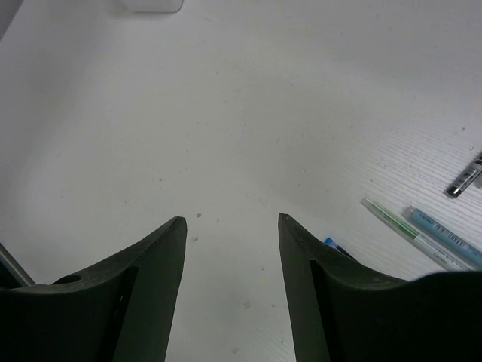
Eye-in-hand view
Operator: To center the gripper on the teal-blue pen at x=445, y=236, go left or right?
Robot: right
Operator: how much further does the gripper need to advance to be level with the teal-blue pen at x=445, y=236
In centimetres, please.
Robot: 4.1 centimetres
